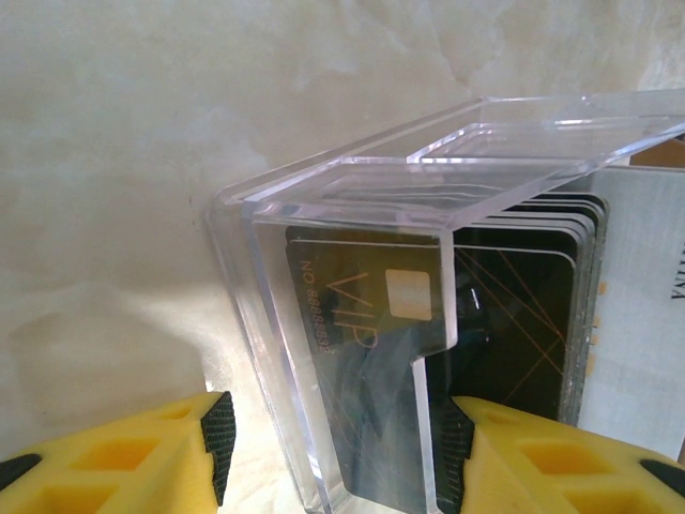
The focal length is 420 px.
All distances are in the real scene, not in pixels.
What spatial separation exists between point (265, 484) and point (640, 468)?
0.304 feet

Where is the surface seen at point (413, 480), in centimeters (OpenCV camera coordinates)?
(1.8, 5.0, 9.5)

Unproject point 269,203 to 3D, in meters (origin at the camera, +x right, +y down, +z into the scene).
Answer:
(-0.014, -0.012, 0.092)

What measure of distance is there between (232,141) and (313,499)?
0.368 feet

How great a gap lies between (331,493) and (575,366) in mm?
89

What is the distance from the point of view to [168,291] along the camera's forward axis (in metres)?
0.086

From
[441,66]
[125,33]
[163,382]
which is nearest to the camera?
[125,33]

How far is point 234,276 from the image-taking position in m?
0.094

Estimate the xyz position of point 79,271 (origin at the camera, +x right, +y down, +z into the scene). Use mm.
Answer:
(-46, 2, 74)

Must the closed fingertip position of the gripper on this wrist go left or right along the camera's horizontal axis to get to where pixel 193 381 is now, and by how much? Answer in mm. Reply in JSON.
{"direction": "left", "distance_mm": 33}

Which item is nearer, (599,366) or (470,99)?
(599,366)

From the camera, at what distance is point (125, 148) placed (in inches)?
2.89

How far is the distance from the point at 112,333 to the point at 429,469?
2.84 inches

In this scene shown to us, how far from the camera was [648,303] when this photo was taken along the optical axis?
8.6 centimetres

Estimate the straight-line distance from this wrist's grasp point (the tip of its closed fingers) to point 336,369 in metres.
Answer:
0.010

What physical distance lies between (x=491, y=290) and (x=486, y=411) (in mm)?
25

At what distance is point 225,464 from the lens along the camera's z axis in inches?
3.48

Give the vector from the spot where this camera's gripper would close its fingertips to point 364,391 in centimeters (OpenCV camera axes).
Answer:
(0.5, -0.6, -0.2)

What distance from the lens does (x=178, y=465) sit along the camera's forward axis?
64mm

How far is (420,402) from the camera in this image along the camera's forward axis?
0.083 m

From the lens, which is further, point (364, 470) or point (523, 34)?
point (523, 34)

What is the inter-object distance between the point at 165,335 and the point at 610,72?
204 mm

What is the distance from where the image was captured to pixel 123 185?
0.246 ft

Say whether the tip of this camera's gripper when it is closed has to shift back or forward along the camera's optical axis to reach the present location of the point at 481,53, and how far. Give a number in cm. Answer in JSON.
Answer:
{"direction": "forward", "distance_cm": 3.1}

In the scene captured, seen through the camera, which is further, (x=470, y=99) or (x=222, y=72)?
(x=470, y=99)

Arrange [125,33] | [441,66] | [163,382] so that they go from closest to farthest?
[125,33] < [163,382] < [441,66]

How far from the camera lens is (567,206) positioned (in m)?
0.072
